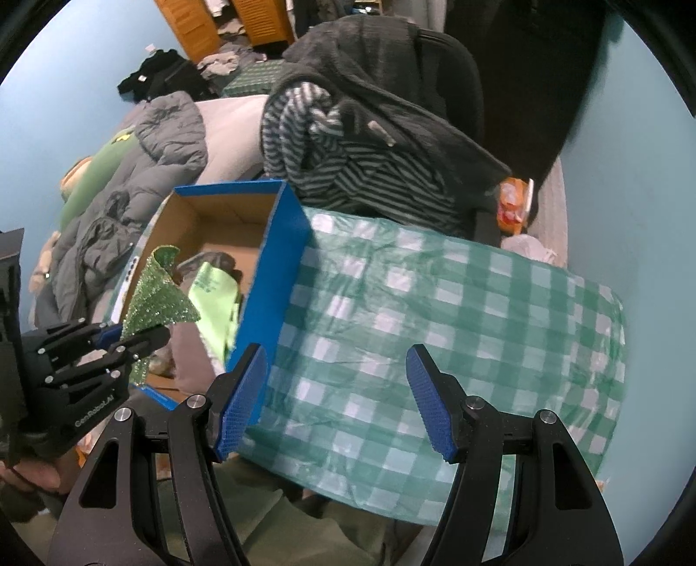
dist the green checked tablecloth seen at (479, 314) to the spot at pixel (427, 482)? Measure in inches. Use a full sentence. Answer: The actual distance between the green checked tablecloth seen at (479, 314) and the spot at pixel (427, 482) is close to 9.0 inches.
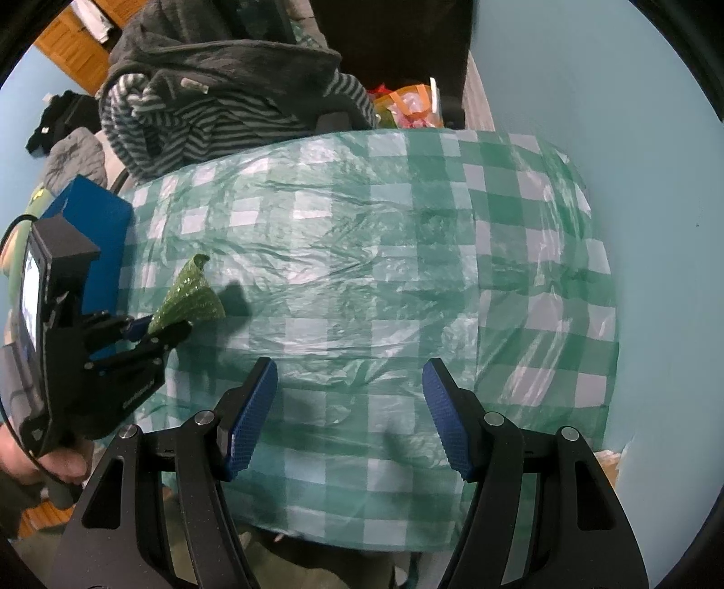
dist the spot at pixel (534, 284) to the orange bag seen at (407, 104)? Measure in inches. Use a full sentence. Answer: The actual distance between the spot at pixel (534, 284) and the orange bag seen at (407, 104) is close to 28.0 inches.
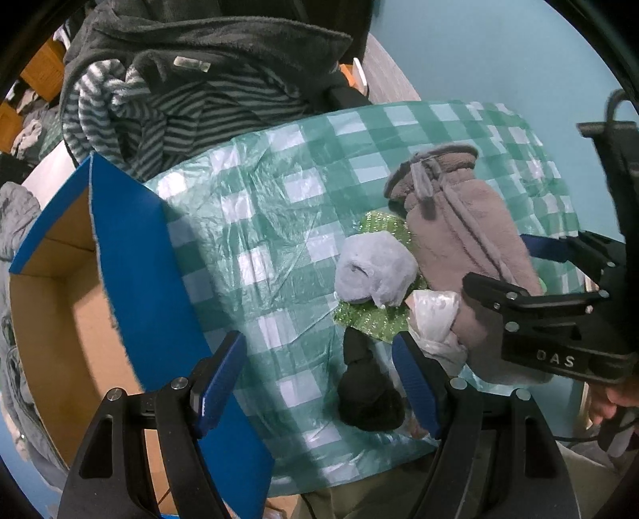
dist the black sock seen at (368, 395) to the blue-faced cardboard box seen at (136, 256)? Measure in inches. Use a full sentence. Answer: The actual distance between the black sock seen at (368, 395) and the blue-faced cardboard box seen at (136, 256) is close to 8.2 inches.
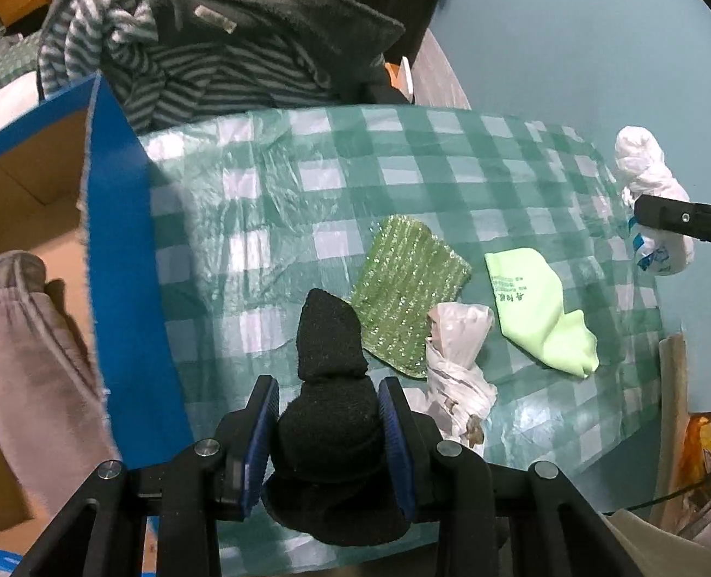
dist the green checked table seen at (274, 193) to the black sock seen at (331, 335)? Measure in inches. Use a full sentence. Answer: The actual distance between the green checked table seen at (274, 193) and the black sock seen at (331, 335) is close to 7.4 inches.
